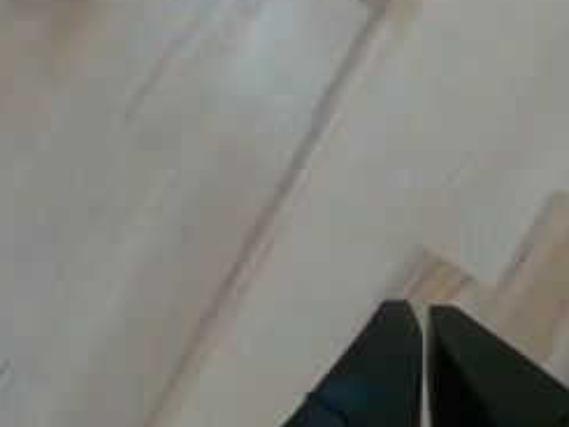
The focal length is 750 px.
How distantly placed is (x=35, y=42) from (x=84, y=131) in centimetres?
3.1

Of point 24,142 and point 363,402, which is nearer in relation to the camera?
point 363,402

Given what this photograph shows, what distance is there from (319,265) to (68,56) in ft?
0.37

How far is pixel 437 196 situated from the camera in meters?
0.29

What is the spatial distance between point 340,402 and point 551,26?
0.25 m

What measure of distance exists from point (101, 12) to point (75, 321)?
0.343 feet

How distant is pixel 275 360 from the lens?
28.8cm

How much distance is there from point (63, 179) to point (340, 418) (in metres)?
0.20

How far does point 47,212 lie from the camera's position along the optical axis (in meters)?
0.26

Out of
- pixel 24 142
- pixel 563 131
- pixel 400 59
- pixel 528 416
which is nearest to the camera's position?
pixel 528 416

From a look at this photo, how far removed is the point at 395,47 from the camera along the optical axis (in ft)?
0.89

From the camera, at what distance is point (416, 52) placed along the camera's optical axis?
0.899 feet

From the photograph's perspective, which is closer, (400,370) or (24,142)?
(400,370)

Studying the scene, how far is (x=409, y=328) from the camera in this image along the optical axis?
0.312 ft

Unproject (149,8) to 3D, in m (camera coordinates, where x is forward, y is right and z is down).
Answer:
(0.250, -0.043, -0.067)

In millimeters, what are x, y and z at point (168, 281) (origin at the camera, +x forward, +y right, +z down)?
(271, -40, 24)

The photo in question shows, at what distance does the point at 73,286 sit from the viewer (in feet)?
0.87

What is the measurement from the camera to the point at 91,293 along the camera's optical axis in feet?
0.87

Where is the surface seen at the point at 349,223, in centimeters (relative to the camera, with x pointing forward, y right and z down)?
(28.2, 2.5, 0.4)

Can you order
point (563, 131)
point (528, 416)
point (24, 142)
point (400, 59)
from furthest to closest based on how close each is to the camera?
point (563, 131), point (400, 59), point (24, 142), point (528, 416)

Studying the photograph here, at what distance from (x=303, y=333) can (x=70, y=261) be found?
88mm

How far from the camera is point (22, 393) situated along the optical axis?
0.27 m
